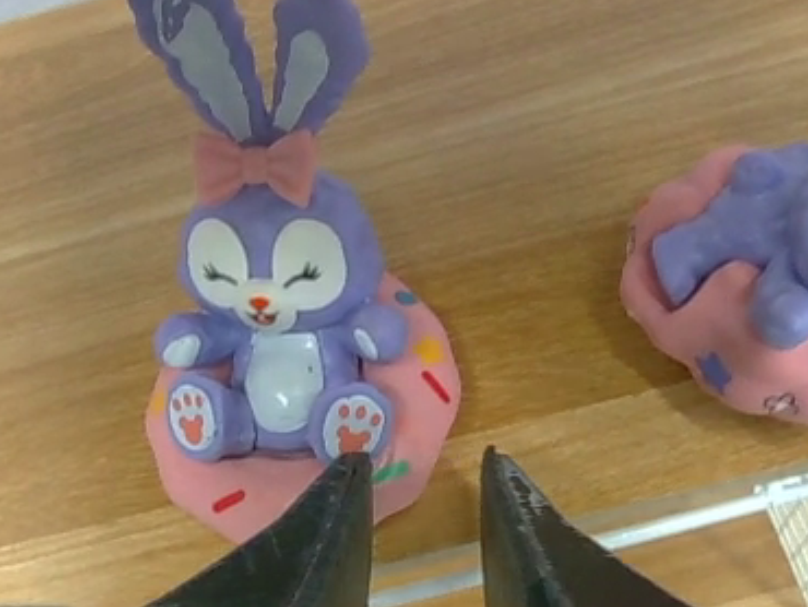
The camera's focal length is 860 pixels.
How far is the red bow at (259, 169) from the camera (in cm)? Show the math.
True size ~ 2.1 cm
Endpoints: (195, 169), (315, 169)
Size in pixels = 315 - 195 = 120 px
Depth = focal length * true size / size in pixels = 860 * 2.1 / 120 = 15.1 cm
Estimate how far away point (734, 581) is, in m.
0.388
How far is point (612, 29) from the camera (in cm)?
22.2
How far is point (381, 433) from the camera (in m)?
0.151
